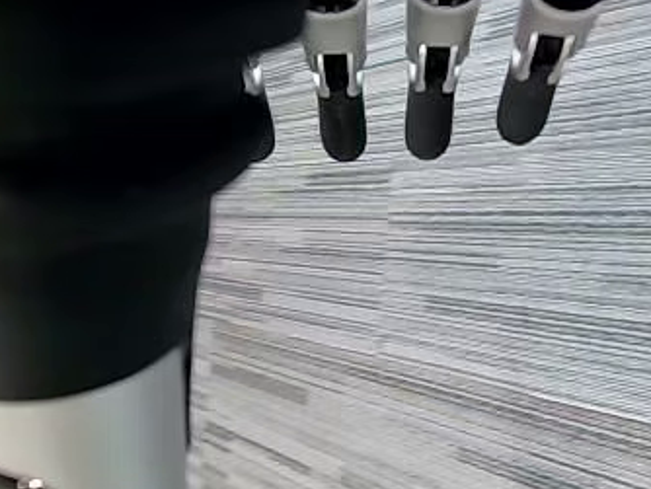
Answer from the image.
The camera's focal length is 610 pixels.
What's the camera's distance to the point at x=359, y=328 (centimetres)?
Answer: Around 88.4 cm.
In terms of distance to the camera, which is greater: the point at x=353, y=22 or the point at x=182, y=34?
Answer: Farther: the point at x=353, y=22
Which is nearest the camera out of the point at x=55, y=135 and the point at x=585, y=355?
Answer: The closer one is the point at x=55, y=135.
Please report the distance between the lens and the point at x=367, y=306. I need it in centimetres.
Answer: 87.8 cm.
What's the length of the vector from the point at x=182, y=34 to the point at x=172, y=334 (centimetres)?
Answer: It's about 2.8 cm.
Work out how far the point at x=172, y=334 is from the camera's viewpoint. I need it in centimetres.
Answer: The point at x=172, y=334 sits about 6.0 cm away.
